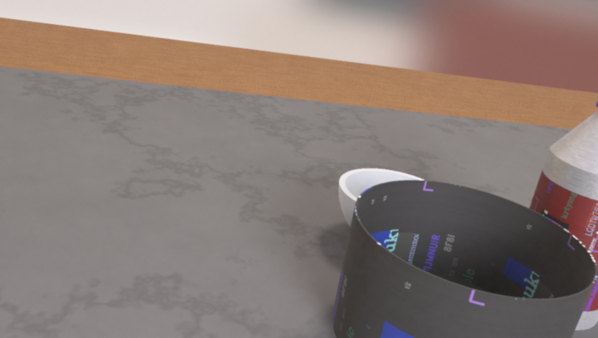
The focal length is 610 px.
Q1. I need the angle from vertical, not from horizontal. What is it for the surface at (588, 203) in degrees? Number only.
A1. 0

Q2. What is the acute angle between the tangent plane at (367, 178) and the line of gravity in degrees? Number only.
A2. 11

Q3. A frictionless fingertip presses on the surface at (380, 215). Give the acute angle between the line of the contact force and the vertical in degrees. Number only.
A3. 89

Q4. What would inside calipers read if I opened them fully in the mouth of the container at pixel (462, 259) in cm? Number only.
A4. 13.2

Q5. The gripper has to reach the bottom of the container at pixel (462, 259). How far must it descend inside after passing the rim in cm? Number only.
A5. 6.6

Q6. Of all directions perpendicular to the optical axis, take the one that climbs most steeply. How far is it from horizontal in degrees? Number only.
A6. 68

